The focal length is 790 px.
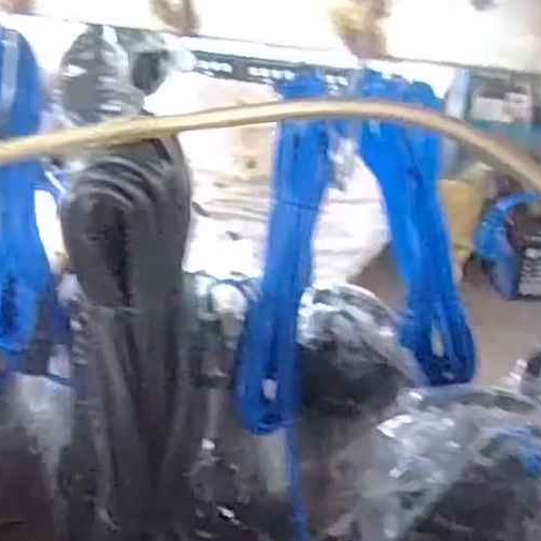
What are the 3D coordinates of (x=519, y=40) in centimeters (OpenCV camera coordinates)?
(13.3, -12.3, 41.5)

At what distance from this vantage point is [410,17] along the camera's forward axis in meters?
0.430

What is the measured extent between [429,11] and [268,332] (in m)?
0.501

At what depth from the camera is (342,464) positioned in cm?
88.1

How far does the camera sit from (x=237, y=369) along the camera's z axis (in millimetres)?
891

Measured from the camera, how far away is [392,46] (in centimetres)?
43.8

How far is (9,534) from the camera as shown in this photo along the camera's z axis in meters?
1.010

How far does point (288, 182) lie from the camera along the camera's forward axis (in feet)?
2.746

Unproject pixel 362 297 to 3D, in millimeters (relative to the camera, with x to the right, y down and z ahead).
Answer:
(102, 29, 870)

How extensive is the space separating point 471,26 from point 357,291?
489mm

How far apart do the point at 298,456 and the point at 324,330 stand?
0.495 feet

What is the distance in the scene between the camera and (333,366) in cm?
85.1

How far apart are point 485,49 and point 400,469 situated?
402mm

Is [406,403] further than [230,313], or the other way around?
[230,313]

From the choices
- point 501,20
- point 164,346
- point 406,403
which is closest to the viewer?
point 501,20

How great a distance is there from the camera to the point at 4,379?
3.367ft

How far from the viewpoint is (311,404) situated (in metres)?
0.883

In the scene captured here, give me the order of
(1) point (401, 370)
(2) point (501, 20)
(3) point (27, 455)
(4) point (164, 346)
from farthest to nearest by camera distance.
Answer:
(3) point (27, 455), (1) point (401, 370), (4) point (164, 346), (2) point (501, 20)

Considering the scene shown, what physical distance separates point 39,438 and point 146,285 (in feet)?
2.166

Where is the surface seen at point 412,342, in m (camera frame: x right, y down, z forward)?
(0.150, 0.076, 0.833)

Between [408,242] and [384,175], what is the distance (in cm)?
7.5

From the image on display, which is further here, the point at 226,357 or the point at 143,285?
the point at 226,357

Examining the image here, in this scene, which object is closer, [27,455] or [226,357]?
[226,357]
